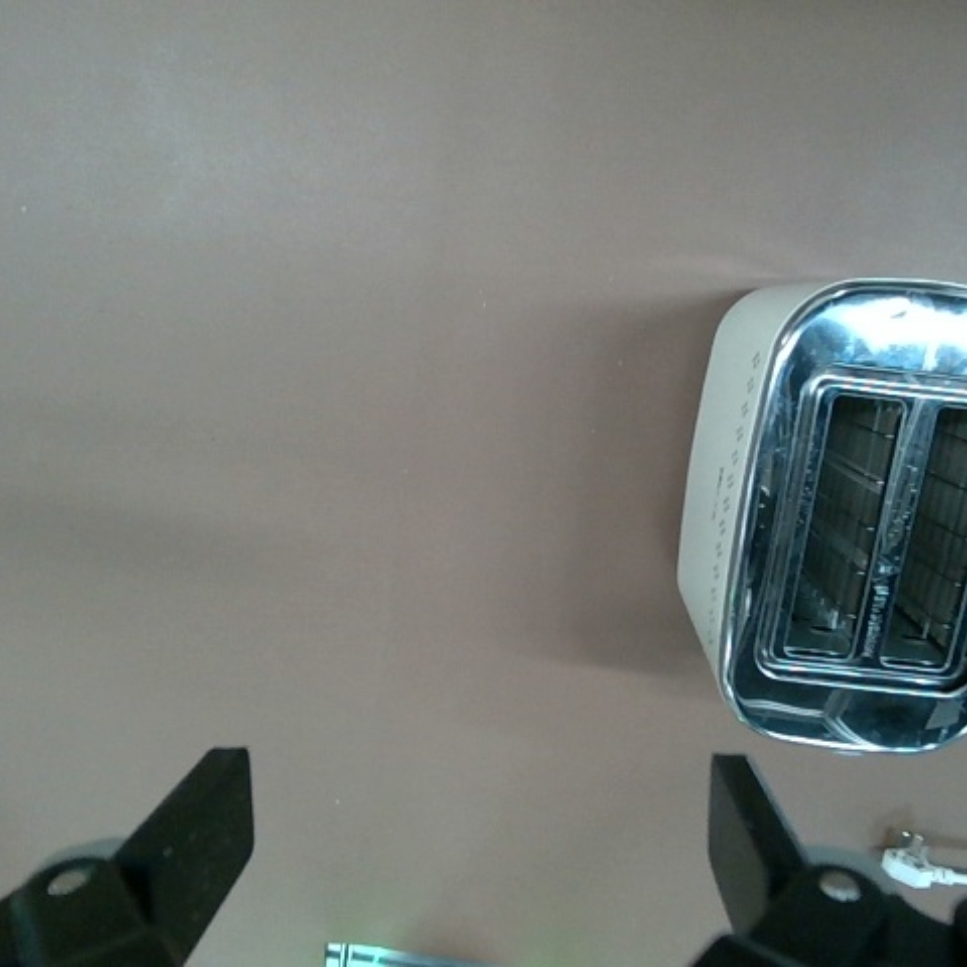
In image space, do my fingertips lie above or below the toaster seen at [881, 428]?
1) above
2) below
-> 2) below
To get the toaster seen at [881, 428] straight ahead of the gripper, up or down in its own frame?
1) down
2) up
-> 2) up
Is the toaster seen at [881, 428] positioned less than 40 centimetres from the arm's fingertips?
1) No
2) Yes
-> 2) Yes
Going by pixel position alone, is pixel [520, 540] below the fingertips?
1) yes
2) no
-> 2) no
